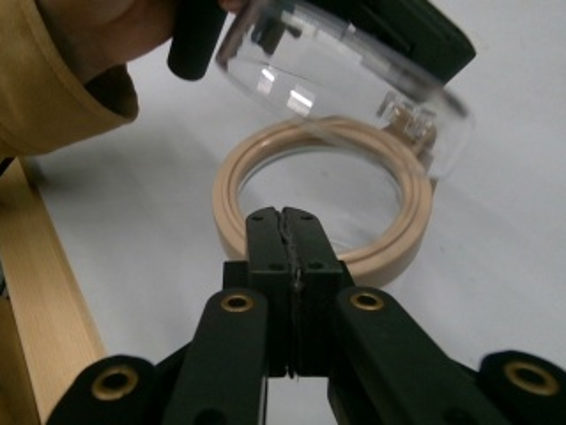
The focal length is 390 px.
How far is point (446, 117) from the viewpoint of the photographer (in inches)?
5.65

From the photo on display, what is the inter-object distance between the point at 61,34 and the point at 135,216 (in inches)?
4.64

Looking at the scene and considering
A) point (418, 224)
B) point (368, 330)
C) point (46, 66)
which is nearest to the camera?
point (368, 330)

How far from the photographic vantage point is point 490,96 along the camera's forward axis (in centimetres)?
31.4

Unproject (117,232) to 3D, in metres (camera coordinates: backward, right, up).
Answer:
(-0.246, -0.110, -0.014)

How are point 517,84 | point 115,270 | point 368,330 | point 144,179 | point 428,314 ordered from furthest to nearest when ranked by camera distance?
point 517,84, point 144,179, point 115,270, point 428,314, point 368,330

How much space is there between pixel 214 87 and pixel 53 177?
0.510 feet

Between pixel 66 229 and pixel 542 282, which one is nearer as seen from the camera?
pixel 542 282

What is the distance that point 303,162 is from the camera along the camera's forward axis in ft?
0.914

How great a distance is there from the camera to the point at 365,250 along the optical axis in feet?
0.367

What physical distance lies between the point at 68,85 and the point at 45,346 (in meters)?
0.144

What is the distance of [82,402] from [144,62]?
0.387 meters

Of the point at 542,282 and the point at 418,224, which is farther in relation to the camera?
the point at 542,282

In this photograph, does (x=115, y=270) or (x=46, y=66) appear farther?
(x=115, y=270)

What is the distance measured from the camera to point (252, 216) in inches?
4.34

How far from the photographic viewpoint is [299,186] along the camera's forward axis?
264 millimetres

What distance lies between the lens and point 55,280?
23.1 cm

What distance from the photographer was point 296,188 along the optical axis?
0.865 feet

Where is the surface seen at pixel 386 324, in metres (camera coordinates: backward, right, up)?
(-0.064, 0.017, -0.018)

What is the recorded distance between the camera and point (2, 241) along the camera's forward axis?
0.249m

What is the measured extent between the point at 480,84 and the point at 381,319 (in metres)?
0.319

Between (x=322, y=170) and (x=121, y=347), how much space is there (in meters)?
0.170

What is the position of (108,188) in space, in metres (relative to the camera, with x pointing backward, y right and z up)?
(-0.271, -0.128, 0.017)
